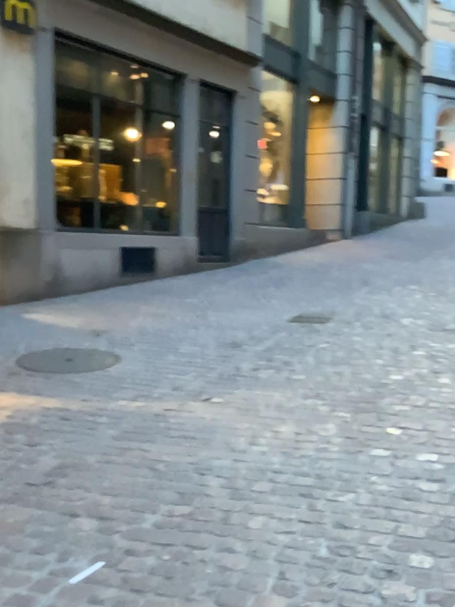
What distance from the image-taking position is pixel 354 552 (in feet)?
8.52

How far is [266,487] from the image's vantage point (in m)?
3.17

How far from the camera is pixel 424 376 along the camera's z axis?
475cm

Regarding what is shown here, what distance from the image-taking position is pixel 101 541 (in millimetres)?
2720

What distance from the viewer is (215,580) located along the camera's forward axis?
96.1 inches

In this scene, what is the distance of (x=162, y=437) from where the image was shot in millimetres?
3836

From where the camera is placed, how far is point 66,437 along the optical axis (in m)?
3.87

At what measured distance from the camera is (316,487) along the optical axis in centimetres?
316
